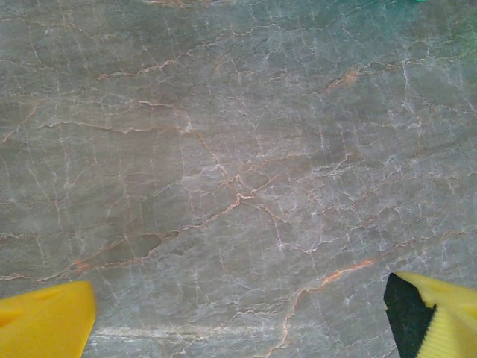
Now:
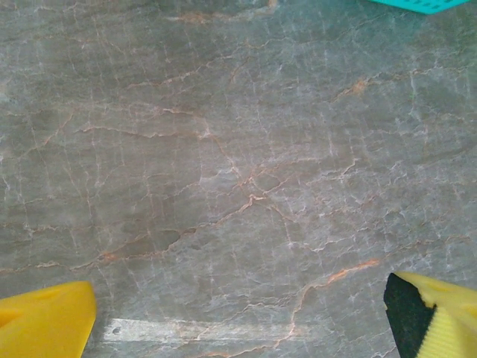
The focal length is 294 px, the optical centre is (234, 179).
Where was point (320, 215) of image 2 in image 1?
[312, 214]
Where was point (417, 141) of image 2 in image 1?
[410, 134]
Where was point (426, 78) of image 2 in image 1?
[419, 68]
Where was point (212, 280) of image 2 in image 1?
[197, 287]
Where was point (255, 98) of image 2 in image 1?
[240, 89]
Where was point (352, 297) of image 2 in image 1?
[347, 299]
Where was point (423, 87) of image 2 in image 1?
[416, 78]
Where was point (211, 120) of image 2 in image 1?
[193, 113]
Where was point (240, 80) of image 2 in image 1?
[224, 69]
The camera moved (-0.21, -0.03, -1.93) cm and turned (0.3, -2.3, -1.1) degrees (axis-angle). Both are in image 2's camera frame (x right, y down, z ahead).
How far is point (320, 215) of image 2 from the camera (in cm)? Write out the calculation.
Match in image 1: (312, 214)
Lens distortion: small
Corrected for the turn = (312, 214) rotated by (-0.3, 2.3, 1.1) degrees = (324, 218)
Parallax in x = 324 - 320 = 4 px, too small to triangulate
Depth: about 26.4 cm
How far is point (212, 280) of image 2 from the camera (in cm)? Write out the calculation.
Match in image 1: (197, 287)
Lens distortion: small
Corrected for the turn = (197, 287) rotated by (-0.3, 2.3, 1.1) degrees = (207, 288)
Parallax in y = 288 - 280 = 8 px, too small to triangulate
Depth: about 24.0 cm
